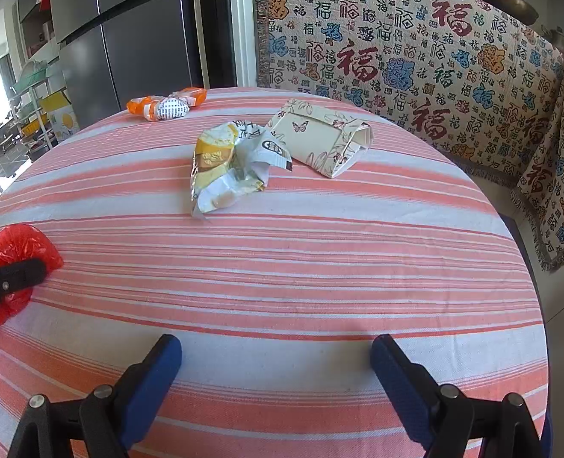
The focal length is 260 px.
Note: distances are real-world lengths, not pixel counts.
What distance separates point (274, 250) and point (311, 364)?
0.210 ft

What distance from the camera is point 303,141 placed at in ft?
0.65

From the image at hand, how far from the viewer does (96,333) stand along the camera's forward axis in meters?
0.10

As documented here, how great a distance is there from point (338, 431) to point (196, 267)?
0.10 metres

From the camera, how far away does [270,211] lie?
16.3 centimetres

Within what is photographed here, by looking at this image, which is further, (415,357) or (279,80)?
(279,80)

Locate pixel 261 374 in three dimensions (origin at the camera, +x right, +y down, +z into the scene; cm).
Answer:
(-0.8, 5.9, 9.5)

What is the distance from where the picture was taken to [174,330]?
10.7 cm

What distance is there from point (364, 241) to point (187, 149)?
6.88 inches

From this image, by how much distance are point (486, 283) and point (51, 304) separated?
0.27 m

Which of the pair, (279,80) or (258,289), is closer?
(258,289)

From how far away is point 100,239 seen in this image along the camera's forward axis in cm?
14.5

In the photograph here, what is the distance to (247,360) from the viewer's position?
99 mm

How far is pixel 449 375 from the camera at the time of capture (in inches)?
3.53

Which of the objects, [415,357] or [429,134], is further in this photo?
[429,134]

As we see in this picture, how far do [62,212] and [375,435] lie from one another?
0.27 metres

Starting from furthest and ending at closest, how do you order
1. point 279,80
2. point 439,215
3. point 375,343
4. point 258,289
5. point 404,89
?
point 279,80, point 404,89, point 439,215, point 258,289, point 375,343

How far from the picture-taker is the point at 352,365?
0.10 meters

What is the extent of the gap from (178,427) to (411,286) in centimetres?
13.0

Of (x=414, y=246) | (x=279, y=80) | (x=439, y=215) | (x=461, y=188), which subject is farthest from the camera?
(x=279, y=80)

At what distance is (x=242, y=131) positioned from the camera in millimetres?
162

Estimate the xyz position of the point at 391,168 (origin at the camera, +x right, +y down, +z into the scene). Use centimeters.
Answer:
(9.2, -5.3, 20.5)

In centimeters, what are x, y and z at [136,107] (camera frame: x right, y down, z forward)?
(-17.9, -16.0, 26.8)
